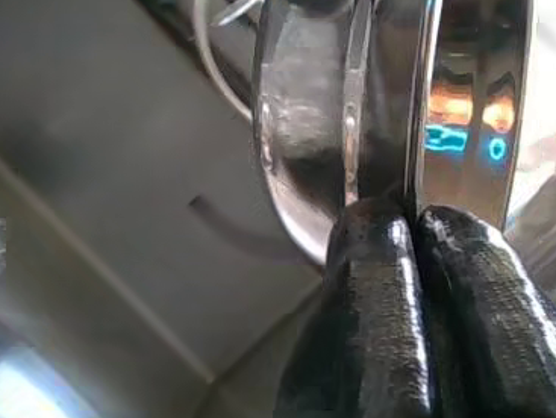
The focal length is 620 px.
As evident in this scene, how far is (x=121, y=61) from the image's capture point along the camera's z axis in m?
0.59

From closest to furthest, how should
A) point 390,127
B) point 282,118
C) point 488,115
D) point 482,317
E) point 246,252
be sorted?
point 482,317 < point 390,127 < point 282,118 < point 488,115 < point 246,252

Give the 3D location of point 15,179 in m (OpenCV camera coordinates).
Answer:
(-0.259, -0.030, 0.636)

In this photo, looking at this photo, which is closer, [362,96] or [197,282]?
[362,96]

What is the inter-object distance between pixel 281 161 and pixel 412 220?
45 millimetres

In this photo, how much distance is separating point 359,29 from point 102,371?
19.67 inches

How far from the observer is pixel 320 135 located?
121mm

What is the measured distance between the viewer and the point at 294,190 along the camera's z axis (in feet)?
0.43

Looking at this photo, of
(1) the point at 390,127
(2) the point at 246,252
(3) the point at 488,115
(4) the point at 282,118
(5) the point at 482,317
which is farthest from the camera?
(2) the point at 246,252

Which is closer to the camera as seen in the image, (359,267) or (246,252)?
(359,267)

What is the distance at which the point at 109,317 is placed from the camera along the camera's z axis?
603 millimetres

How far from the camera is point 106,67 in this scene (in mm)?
599

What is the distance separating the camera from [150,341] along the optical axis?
617 millimetres

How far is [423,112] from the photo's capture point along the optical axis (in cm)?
9.5

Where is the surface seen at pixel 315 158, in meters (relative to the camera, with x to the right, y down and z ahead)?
(0.008, -0.010, 0.123)

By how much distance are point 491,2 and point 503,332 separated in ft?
0.54

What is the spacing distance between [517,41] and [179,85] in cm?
43.1

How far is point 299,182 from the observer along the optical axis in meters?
0.13

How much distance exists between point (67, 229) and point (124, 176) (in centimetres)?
8.3

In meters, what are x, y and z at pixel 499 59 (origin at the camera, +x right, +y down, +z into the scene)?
(0.076, -0.051, 0.200)

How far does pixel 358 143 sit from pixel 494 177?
10.9 cm

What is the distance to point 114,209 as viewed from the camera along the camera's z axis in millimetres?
621

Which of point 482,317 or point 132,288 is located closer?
point 482,317
